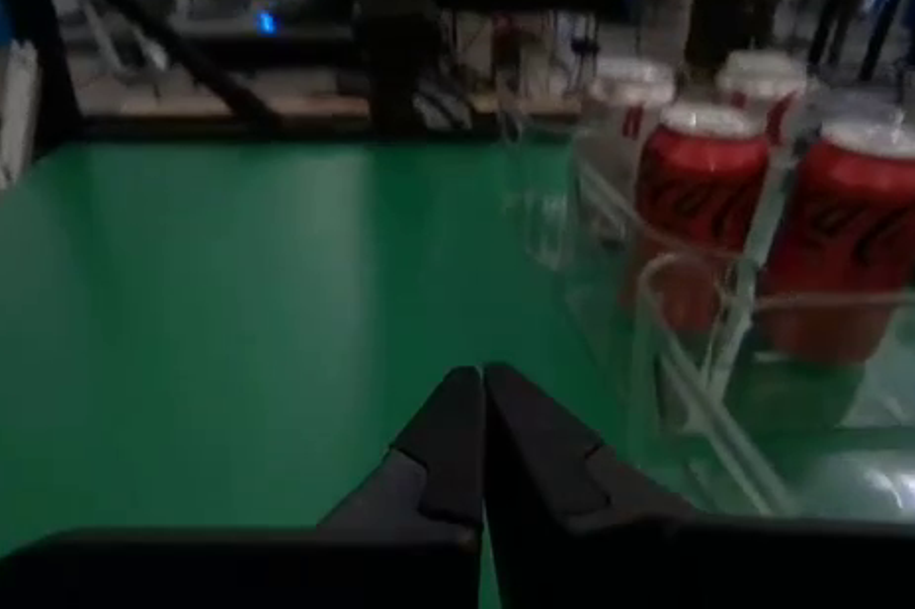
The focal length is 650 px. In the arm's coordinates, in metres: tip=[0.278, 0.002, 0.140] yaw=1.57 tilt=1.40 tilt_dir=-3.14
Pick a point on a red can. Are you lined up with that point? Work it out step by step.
Red can: pixel (704, 153)
Spot straight below the gripper: below the picture
Gap right in the picture: about 0.142 m
Gap up in the picture: about 0.231 m
Picture right, in the arm's axes = (cos(yaw), sin(yaw)) = (cos(1.57), sin(1.57)) = (0.001, 1.000)
Picture up, in the arm's axes = (-sin(yaw), cos(yaw)) = (-1.000, 0.001)
Move = gap right * picture right + gap up * picture up = 0.142 * (0.001, 1.000) + 0.231 * (-1.000, 0.001) = (-0.231, 0.142) m
Goal = tip + move = (0.278, 0.002) + (-0.231, 0.142) = (0.047, 0.144) m
Length of the move = sqrt((-0.231)^2 + 0.142^2) = 0.271 m
Lined up (within 0.02 m)? 0.271 >= 0.02, so no
